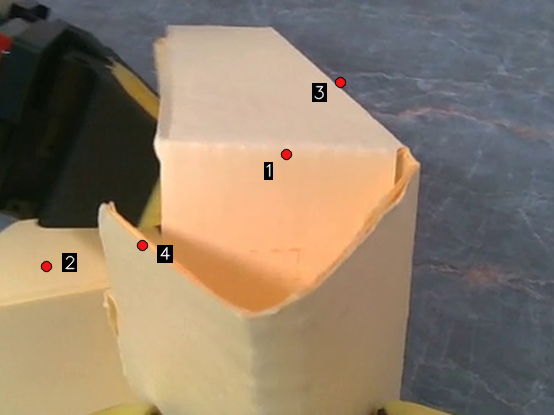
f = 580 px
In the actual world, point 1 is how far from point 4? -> 2.3cm.
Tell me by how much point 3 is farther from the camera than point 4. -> 27.8cm.
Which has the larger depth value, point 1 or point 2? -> Point 2.
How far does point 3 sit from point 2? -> 20.0cm.
